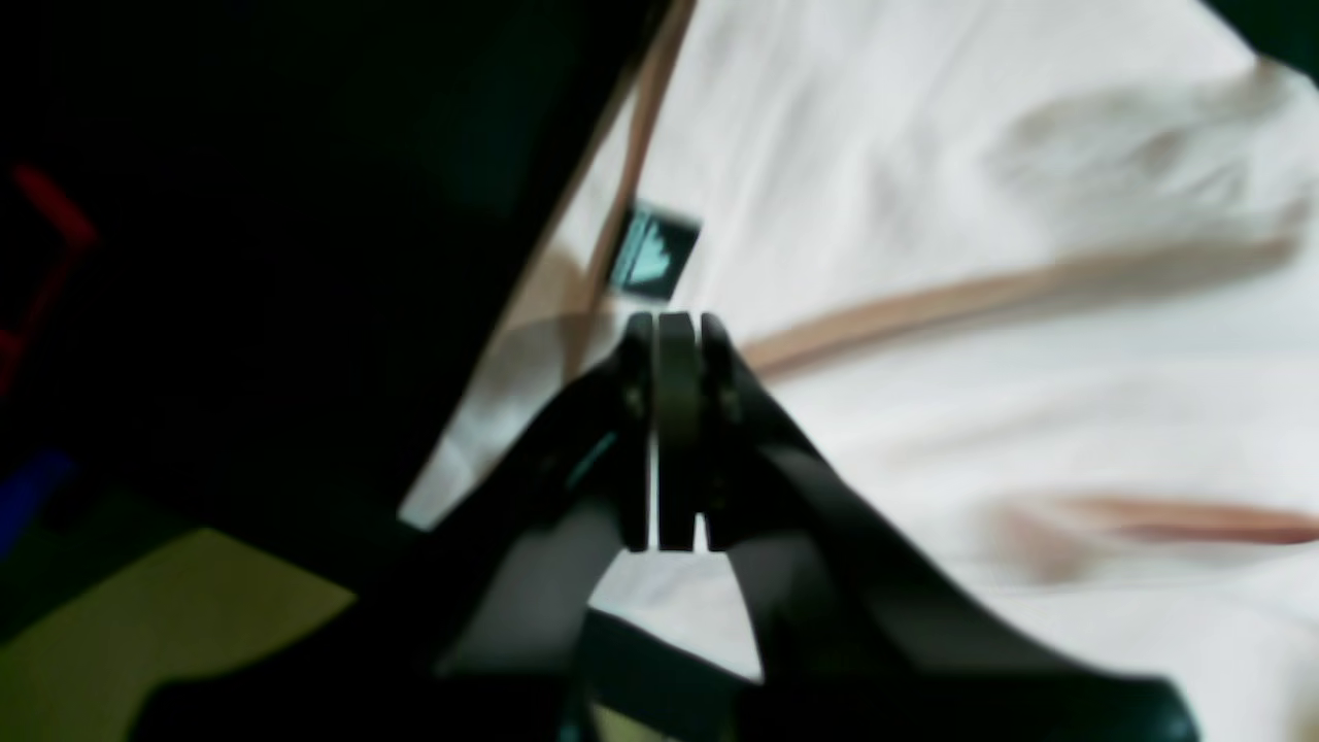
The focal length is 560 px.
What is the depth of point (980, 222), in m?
0.131
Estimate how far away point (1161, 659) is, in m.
0.157
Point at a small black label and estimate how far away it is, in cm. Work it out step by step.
Position in the image: (656, 240)
Endpoints: (637, 295), (666, 213)
Size in the image = √((666 − 637)² + (295 − 213)²) = 87 px
Real size ≈ 2.0 cm
Depth = focal length × real size ÷ size in the image = 560 × 2.0 ÷ 87 = 12.9 cm
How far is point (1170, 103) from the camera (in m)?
0.128
